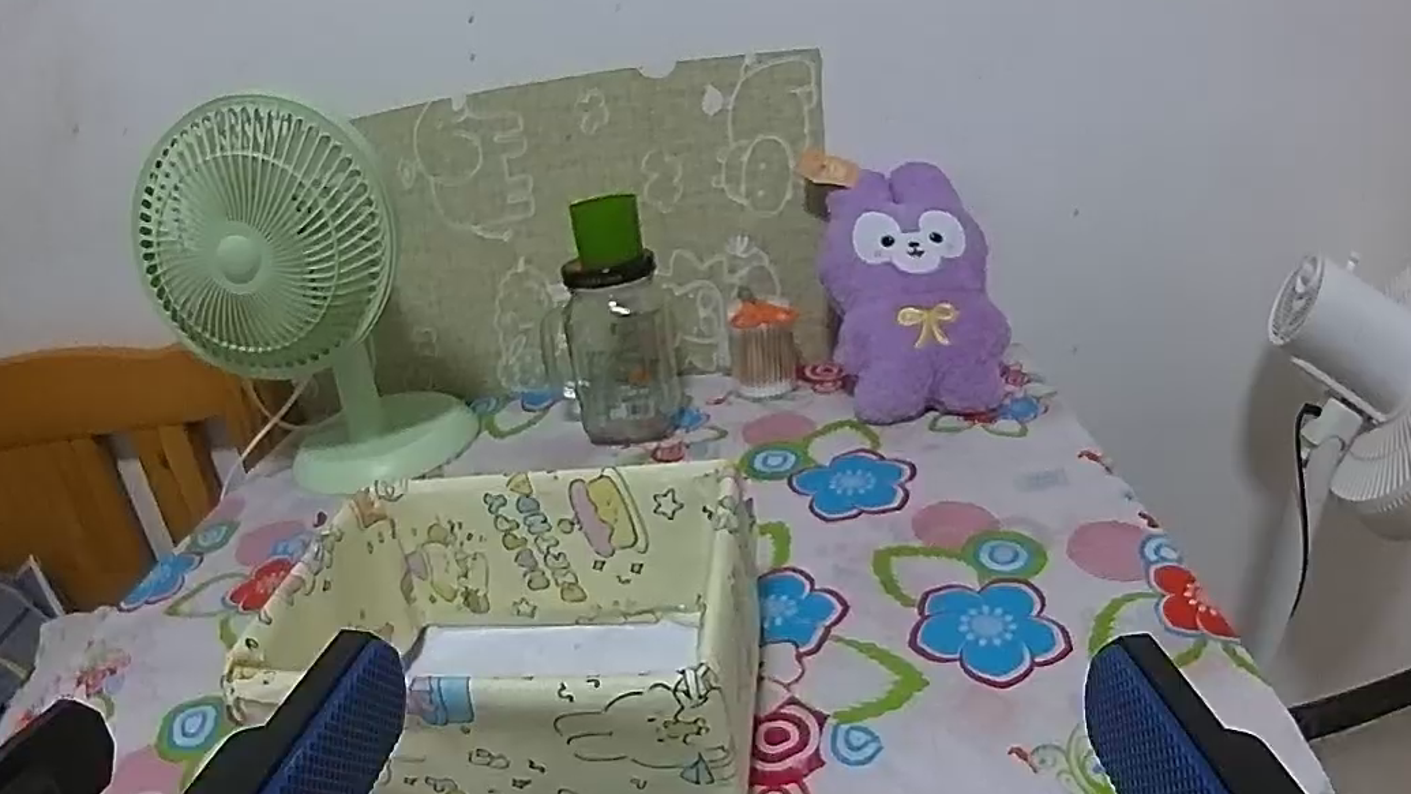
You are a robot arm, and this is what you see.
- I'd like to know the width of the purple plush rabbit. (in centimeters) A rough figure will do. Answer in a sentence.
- That'd be about 12 centimeters.
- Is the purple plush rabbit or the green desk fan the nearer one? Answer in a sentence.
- The green desk fan is the nearer one.
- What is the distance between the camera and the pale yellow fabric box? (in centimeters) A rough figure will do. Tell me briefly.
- Close to 40 centimeters.
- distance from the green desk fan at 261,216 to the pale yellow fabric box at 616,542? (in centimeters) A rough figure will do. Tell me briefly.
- ~34 centimeters
